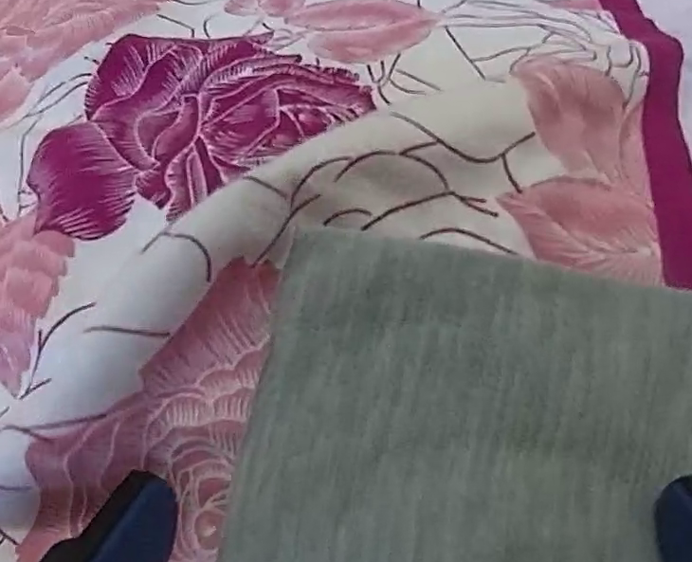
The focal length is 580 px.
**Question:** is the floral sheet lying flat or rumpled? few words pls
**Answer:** Rumpled, with a raised fold

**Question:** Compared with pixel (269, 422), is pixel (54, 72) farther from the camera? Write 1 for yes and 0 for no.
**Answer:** 1

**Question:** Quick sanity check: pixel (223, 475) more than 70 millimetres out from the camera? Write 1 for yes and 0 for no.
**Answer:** 1

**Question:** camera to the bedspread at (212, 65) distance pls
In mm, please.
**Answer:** 153 millimetres.

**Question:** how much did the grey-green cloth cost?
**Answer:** The photo can't show what the grey-green cloth cost.

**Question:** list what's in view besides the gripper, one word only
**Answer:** Fabrics

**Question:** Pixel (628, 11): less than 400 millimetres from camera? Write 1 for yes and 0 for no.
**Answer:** 1

